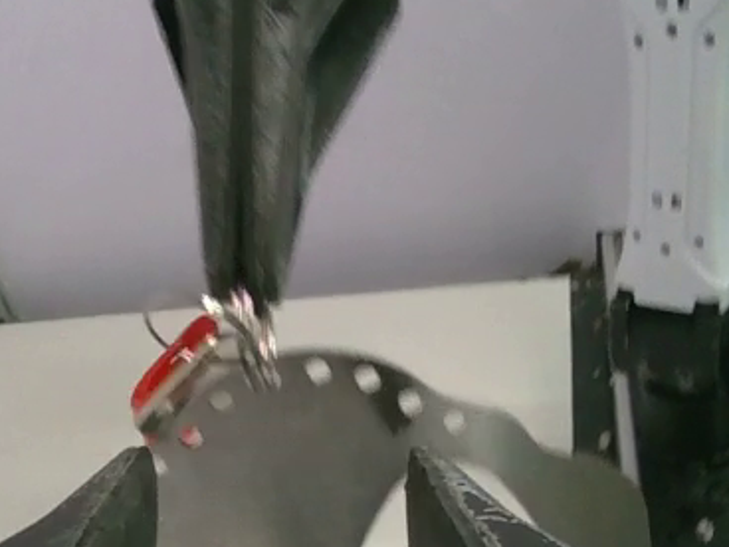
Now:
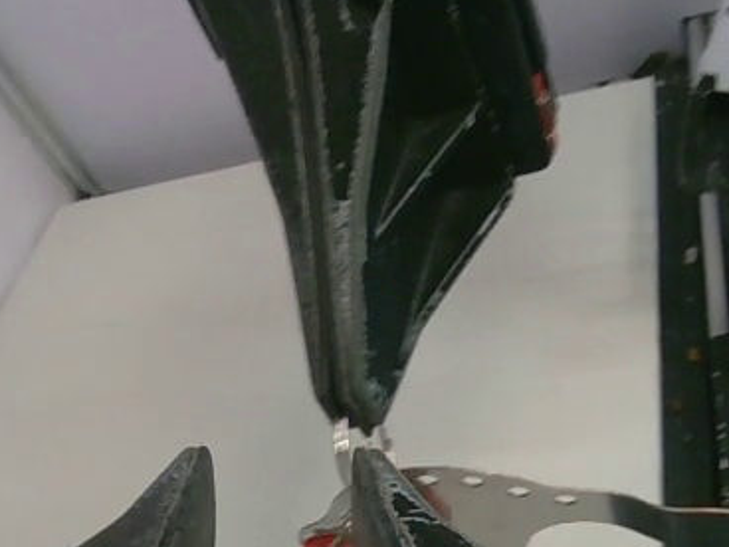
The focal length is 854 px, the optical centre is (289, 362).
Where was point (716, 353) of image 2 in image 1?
[630, 534]
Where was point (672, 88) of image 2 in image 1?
[586, 290]
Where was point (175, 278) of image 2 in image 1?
[82, 409]
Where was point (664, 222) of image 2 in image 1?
[579, 407]
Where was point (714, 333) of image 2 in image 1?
[628, 515]
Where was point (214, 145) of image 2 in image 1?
[143, 281]
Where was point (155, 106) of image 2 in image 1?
[88, 242]
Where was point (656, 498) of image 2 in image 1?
out of view
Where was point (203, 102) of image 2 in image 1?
[136, 245]
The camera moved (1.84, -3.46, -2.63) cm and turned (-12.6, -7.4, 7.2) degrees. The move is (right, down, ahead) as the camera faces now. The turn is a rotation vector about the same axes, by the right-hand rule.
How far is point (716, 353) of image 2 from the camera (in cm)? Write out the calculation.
Match in image 1: (630, 534)
Lens distortion: small
Without the rotation = (630, 534) rotated by (12.6, 7.4, -7.2) degrees = (768, 296)
Disparity in y = 296 - 353 = -57 px
Pixels from centre = 296 - 362 = -66 px
Depth = (focal length × move down - pixels from centre × move ahead) / disparity = (854 × (-3.46) - (-66) × (-2.63)) / (-57) = (-2954.84 - 173.58) / (-57) = -3128.42 / (-57) = 54.9 cm
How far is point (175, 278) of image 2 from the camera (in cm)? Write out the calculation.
Match in image 1: (82, 409)
Lens distortion: small
Without the rotation = (82, 409) rotated by (12.6, 7.4, -7.2) degrees = (190, 240)
Disparity in y = 240 - 278 = -38 px
Pixels from centre = 240 - 362 = -122 px
Depth = (focal length × move down - pixels from centre × move ahead) / disparity = (854 × (-3.46) - (-122) × (-2.63)) / (-38) = (-2954.84 - 320.86) / (-38) = -3275.7 / (-38) = 86.2 cm
